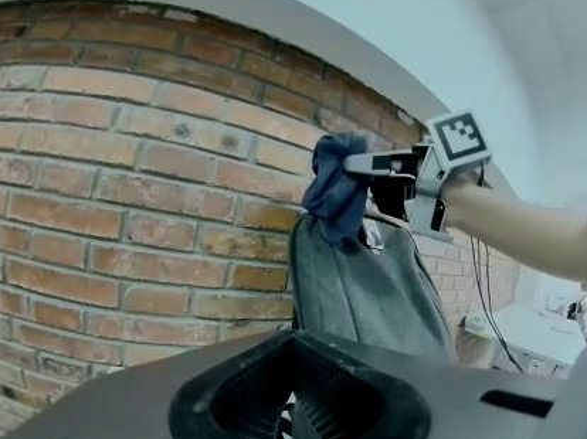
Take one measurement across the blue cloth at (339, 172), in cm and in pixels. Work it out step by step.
Physical size ≈ 16.9 cm
Edge pixels: (326, 242), (347, 133)
Apparent size = sqrt((347 - 326)^2 + (242 - 133)^2) = 111 px
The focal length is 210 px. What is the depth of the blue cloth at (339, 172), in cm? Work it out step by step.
Depth = focal length * physical size / apparent size = 210 * 16.9 / 111 = 32.0 cm
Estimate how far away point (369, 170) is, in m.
0.272
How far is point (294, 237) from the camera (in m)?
0.330
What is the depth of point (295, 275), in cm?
29.3
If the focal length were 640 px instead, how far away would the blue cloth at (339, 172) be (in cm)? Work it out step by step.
Depth = focal length * physical size / apparent size = 640 * 16.9 / 111 = 97.4 cm
